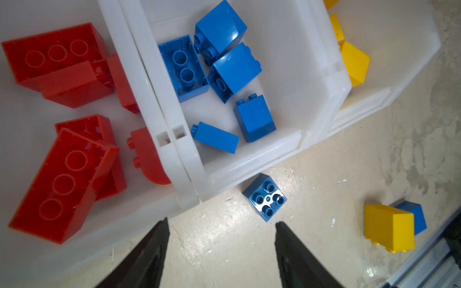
<question>From the camera's viewpoint, should the small yellow brick at (335,18) be moved left or right to close the sideways gap to the red lego at (53,210)?
[A] left [B] right</question>
<answer>[A]</answer>
<question>Sideways bump of the yellow lego at (356,59) with the gripper: leading edge is left or right, camera view?
[A] left [B] right</question>
<answer>[B]</answer>
<question>If someone named the wrong side of the yellow lego at (356,59) for the red lego at (53,210) from the camera's view, which side would the error say: right or left?
[A] right [B] left</question>
<answer>[A]</answer>
<question>If I rotate the picture 90 degrees clockwise, is the gripper above or below the small yellow brick at (335,18)?
[A] above [B] below</question>
<answer>[A]</answer>
<question>Sorting by position in the frame with the lowest in the image listed first, which of the small yellow brick at (335,18) or the red lego at (53,210) comes first?
[A] the red lego [B] the small yellow brick</question>
<answer>[A]</answer>
<question>If the robot must leave behind whichever item appears nearer the top of the photo, which of the yellow lego at (356,59) or the red lego at (53,210) does it take?
[A] the red lego [B] the yellow lego</question>
<answer>[A]</answer>
